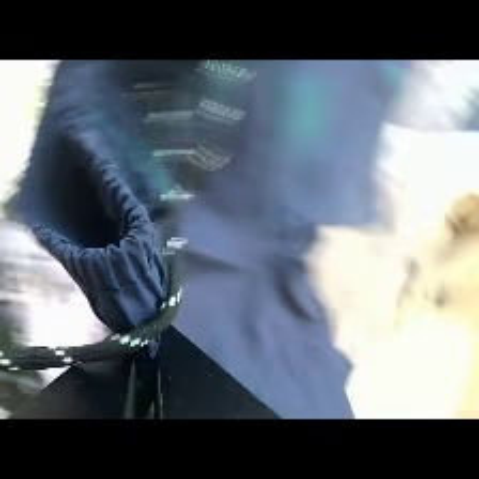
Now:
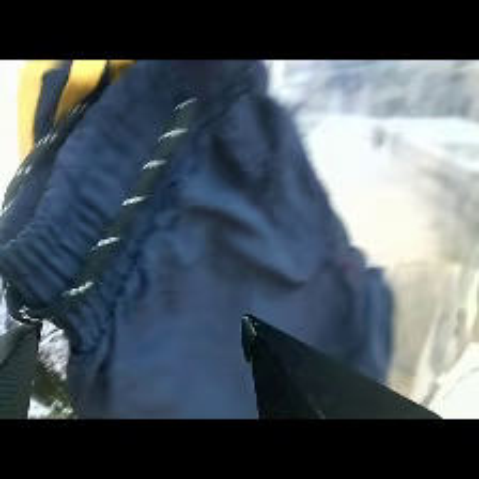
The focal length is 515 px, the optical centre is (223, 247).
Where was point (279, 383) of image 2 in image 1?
on the gripper
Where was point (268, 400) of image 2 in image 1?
on the gripper
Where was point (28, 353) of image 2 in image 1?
on the gripper
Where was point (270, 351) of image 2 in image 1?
on the gripper
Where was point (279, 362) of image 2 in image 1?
on the gripper
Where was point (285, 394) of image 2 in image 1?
on the gripper
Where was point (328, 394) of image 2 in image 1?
on the gripper
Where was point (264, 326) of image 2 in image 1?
on the gripper
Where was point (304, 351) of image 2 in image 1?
on the gripper
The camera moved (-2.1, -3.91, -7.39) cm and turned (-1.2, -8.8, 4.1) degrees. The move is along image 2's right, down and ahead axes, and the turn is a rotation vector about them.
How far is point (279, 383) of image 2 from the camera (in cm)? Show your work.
Same point in image 1: it moves with the camera, so can't triangulate
Depth ≈ 13.3 cm
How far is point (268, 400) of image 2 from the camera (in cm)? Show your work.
Same point in image 1: it moves with the camera, so can't triangulate
Depth ≈ 14.3 cm
